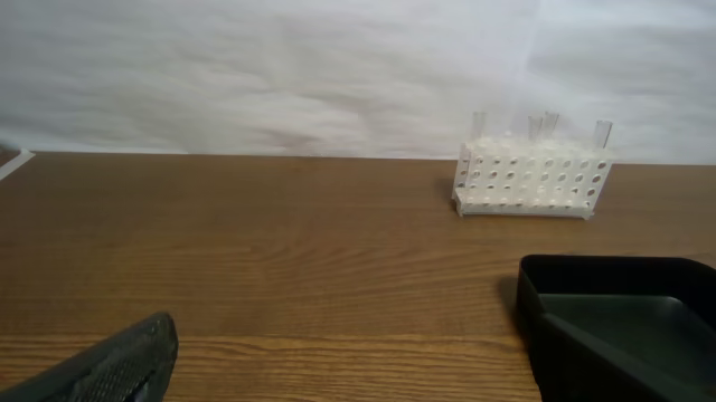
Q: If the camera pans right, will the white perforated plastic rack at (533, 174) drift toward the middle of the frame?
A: Yes.
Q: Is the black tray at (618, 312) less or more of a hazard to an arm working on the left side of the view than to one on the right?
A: Less.
